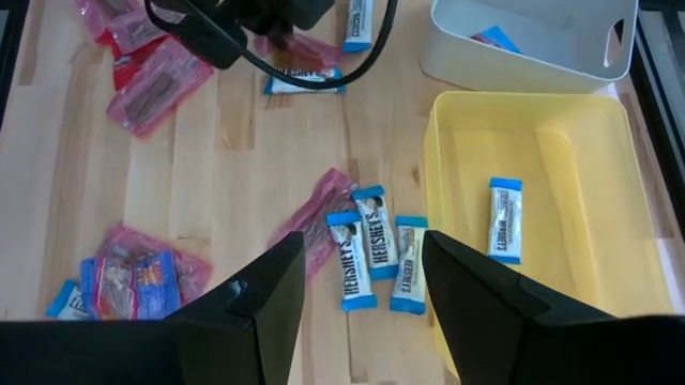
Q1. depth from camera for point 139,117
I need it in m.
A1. 0.381 m

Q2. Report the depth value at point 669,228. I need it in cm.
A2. 36.4 cm

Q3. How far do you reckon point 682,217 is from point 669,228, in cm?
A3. 1.7 cm

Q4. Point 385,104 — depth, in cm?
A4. 39.5 cm

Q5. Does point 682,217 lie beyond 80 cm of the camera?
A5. no

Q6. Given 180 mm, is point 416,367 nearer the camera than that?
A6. no

